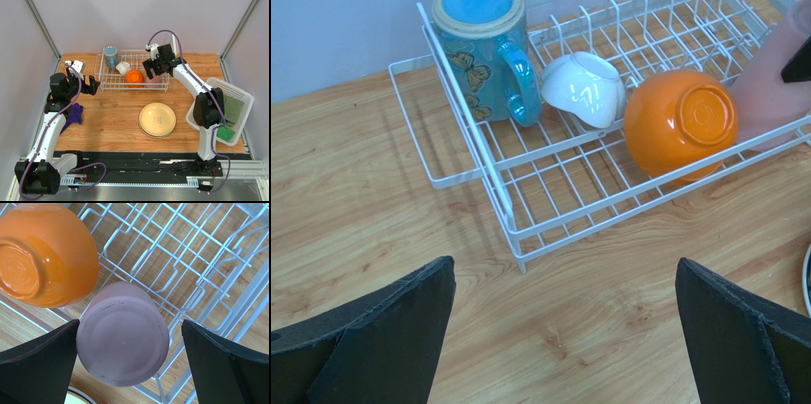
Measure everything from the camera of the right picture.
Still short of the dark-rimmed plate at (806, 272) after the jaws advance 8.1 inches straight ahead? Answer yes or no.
No
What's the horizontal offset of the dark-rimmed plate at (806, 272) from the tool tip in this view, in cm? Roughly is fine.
Right: 24 centimetres
